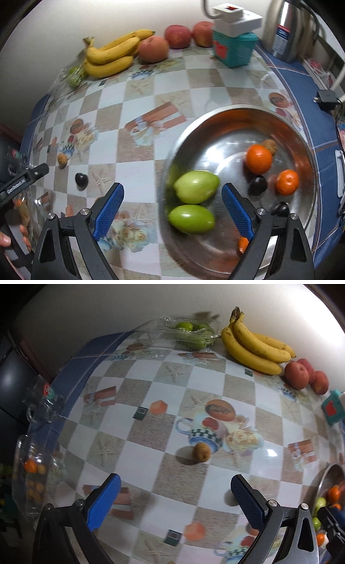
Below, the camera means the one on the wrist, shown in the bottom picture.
Question: For a two-finger grasp, how wide is the small brown fruit located at <201, 451>?
A) 2.5 cm
B) 4.4 cm
Answer: A

Question: I'd like the distance from the camera to the small brown fruit located at <201, 451>.
A) 16.4 cm
B) 41.8 cm
C) 26.2 cm
D) 10.3 cm
Answer: A

